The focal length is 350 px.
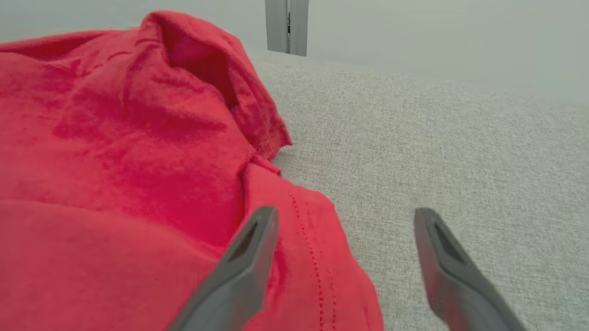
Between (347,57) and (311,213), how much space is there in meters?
0.54

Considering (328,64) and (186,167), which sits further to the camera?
(328,64)

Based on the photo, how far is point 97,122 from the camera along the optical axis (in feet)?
0.57

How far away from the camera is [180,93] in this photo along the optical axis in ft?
0.54

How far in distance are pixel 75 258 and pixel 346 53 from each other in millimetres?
576

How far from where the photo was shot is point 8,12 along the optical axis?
0.74 meters

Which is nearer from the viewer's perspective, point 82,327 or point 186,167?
point 82,327

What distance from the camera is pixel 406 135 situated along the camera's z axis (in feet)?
0.77

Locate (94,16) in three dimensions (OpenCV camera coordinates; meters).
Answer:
(-0.375, -0.281, 0.703)

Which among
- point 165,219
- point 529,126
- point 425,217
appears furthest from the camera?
point 529,126

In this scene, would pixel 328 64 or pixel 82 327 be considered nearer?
pixel 82 327

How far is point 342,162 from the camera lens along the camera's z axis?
20.7 cm

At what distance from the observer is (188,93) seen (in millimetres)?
165

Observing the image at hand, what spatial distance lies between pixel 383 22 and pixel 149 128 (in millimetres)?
516

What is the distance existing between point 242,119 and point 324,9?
1.608ft

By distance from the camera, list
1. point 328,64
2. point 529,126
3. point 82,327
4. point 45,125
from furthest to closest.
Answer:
point 328,64 → point 529,126 → point 45,125 → point 82,327

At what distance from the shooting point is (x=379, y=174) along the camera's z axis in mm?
200

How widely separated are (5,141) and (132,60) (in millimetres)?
70

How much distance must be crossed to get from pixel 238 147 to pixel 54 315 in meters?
0.09

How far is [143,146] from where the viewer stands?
0.17 meters

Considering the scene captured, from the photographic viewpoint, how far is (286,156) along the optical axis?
210 millimetres

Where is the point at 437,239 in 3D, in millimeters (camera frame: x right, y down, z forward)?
(37, 19, 86)

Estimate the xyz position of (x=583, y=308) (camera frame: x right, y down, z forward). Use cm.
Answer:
(13.0, 6.4, 13.7)
